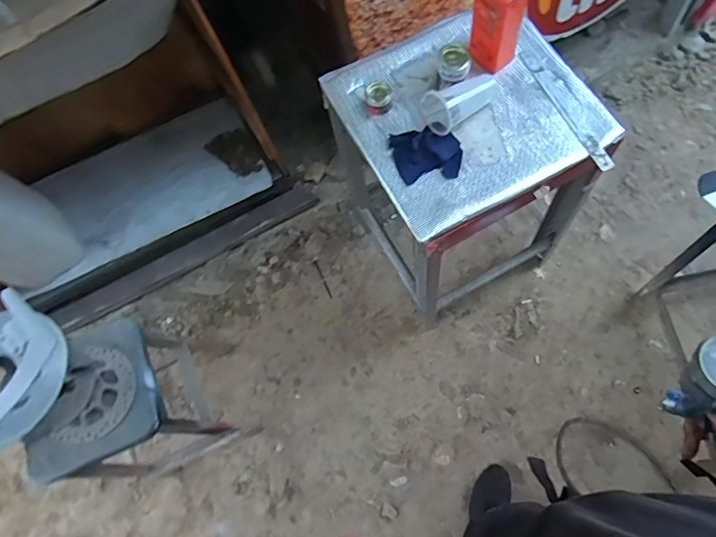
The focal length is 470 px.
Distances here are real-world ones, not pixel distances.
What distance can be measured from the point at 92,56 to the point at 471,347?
1.257m

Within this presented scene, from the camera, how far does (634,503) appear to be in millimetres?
377

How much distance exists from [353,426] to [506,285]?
69.6cm

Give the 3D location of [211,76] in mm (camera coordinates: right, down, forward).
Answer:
(-509, -676, 1726)

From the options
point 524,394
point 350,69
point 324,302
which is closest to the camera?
point 350,69

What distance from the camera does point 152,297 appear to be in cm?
173.4

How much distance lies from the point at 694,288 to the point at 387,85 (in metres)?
1.222

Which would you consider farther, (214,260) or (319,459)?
(214,260)

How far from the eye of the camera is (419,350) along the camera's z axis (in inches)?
63.71

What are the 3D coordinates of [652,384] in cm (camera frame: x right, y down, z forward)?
(92.0, 36.2, 138.8)

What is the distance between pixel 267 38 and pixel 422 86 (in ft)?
2.987

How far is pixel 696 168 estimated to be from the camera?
5.267 ft

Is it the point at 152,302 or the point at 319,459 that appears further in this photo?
the point at 152,302

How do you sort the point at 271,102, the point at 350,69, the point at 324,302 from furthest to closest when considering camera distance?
the point at 271,102, the point at 324,302, the point at 350,69

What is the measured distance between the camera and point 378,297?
1.689 meters

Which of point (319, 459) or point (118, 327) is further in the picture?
point (319, 459)

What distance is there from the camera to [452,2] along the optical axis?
129.7cm

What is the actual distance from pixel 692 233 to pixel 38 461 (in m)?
1.957

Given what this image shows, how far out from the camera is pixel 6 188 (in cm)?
141.8

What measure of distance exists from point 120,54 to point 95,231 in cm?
76.7

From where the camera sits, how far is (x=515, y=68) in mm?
1030

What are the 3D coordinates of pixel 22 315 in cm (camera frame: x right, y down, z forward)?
(-57.8, 8.1, 88.1)

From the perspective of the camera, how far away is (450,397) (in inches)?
59.11
